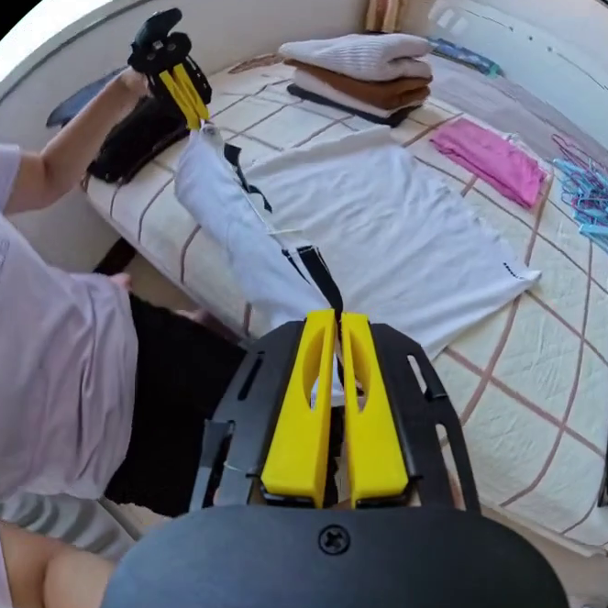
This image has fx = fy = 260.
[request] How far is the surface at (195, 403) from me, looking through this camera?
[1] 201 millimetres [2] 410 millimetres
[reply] [2] 410 millimetres
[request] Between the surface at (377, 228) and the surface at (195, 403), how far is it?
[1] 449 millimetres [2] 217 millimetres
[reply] [1] 449 millimetres
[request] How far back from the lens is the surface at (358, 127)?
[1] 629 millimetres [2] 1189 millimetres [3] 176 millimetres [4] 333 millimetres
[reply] [1] 629 millimetres
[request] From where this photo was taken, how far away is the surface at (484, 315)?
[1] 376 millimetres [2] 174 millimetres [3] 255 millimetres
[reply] [1] 376 millimetres
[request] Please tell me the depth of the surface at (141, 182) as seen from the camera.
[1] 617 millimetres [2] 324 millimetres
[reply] [1] 617 millimetres
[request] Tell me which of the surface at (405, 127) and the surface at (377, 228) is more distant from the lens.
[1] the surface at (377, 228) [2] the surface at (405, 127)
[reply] [2] the surface at (405, 127)
